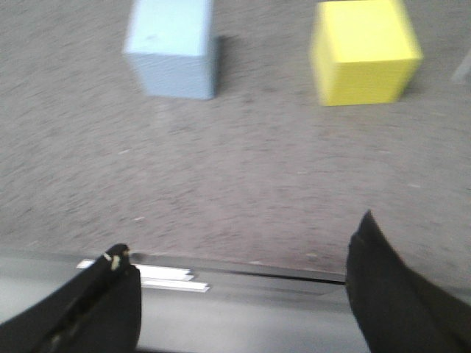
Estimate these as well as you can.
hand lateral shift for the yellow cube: right: 4 in
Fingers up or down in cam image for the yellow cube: up
